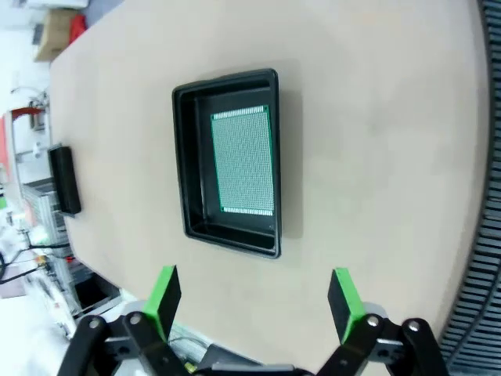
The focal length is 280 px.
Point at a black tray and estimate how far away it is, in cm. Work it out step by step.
Location: (243, 98)
Edges: (225, 76), (228, 246)
Apparent span = √((228 - 225)² + (246 - 76)²) = 170 px
Physical span ≈ 18.7 cm
Depth = focal length · physical span / apparent span = 280 · 18.7 / 170 = 30.8 cm
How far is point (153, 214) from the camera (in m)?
0.44
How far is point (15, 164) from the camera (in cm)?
115.7
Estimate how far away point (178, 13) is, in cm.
32.2
